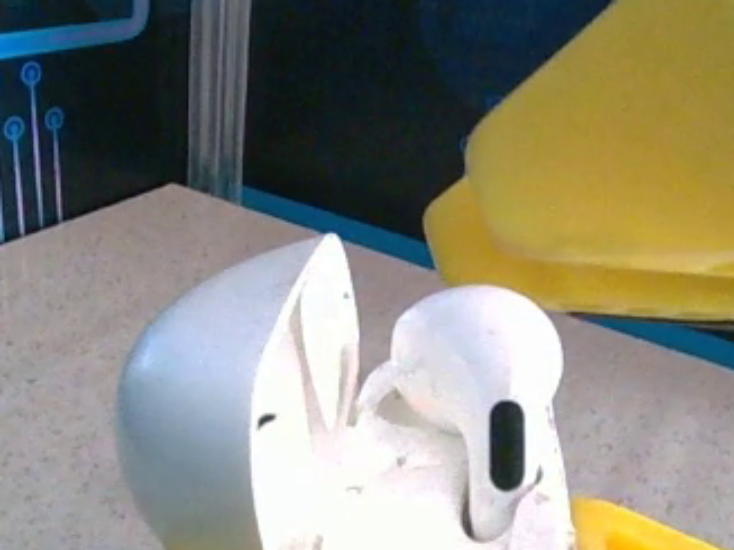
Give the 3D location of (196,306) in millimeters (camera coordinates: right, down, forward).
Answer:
(-14, 3, 75)

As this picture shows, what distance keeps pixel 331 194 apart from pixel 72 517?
444 millimetres

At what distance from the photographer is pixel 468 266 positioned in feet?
0.470

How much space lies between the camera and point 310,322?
0.082 m

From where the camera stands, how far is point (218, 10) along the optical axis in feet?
2.570

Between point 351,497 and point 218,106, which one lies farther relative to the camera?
point 218,106

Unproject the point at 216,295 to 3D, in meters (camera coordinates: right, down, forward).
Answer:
(-0.013, 0.002, 0.076)

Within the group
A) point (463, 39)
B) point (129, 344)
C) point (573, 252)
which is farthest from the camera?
point (463, 39)

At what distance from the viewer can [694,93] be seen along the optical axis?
0.078 meters

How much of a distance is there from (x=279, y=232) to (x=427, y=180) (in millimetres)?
135

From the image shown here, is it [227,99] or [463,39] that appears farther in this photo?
[227,99]

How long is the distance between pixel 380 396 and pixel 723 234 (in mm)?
37

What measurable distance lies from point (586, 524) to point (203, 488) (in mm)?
35

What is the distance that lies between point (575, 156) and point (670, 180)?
0.010 metres

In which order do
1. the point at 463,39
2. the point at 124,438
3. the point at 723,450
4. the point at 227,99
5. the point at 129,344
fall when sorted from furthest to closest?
the point at 227,99 → the point at 463,39 → the point at 129,344 → the point at 723,450 → the point at 124,438

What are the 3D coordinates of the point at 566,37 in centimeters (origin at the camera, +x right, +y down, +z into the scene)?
(15.4, -18.3, 65.5)

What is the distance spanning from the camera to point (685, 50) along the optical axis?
7.8 centimetres

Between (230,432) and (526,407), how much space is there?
0.028 m

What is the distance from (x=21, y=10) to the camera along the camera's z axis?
643mm

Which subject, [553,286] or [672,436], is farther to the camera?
[672,436]

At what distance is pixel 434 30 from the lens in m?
0.711

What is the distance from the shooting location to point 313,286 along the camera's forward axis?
8.4 cm

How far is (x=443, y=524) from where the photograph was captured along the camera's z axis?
71 mm
